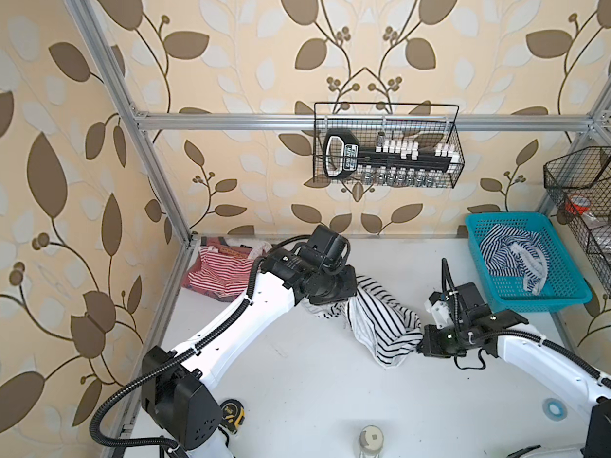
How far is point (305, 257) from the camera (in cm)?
61.3
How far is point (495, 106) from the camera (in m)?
0.915
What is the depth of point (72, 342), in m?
0.745
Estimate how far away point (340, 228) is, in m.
1.241
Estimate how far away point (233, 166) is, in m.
1.051
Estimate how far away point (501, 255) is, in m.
1.137
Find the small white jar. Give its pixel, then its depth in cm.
(371, 438), 72.2 cm
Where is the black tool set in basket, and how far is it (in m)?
(383, 160), 0.851 m
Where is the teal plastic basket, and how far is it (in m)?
(526, 264), 1.094 m
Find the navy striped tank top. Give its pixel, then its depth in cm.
(506, 251), 113.8 cm
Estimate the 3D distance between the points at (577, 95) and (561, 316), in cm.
61.6
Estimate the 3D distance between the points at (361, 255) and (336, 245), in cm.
65.3
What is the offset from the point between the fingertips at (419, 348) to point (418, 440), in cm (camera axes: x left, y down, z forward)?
1.3, 20.1, -4.5
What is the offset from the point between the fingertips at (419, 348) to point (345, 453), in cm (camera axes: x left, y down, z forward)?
18.0, 22.3, -6.0
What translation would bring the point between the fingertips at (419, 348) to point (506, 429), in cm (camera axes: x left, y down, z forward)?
-23.0, 21.3, 3.9
